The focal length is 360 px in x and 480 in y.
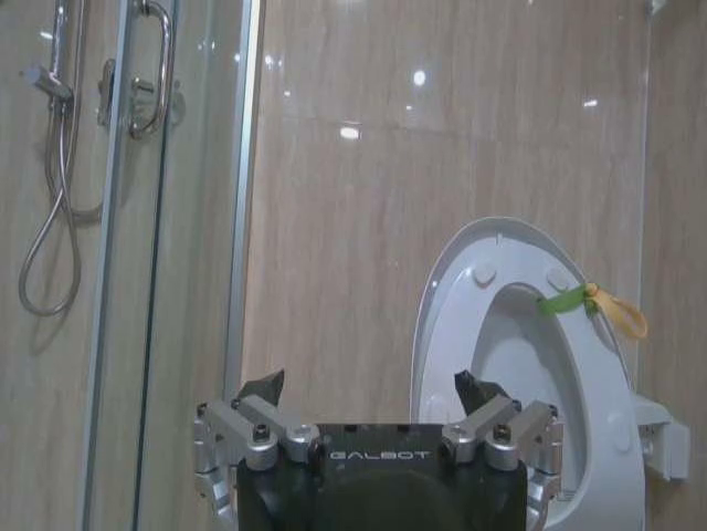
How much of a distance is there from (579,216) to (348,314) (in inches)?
26.05

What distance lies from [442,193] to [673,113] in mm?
594

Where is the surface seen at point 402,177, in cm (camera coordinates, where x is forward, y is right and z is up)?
(96.0, 13.5, 18.5)

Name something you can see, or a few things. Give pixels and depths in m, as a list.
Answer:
- lid [440,321]: 0.620 m

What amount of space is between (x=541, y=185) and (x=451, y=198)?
0.252 meters

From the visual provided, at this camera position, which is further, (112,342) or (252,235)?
(252,235)

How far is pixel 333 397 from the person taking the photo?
93.8 cm

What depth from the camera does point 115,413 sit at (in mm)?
533

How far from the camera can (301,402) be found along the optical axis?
3.074 ft

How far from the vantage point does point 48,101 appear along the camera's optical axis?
3.101ft

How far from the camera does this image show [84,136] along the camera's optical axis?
3.098 ft

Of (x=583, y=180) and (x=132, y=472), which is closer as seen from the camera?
(x=132, y=472)

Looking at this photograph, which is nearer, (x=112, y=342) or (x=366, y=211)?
(x=112, y=342)

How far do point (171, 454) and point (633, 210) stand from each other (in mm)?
1228

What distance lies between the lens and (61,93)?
2.932 ft

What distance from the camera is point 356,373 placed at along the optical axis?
942 mm

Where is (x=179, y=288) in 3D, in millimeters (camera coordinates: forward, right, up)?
(697, -336, -27)

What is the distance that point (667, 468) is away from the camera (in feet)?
2.652
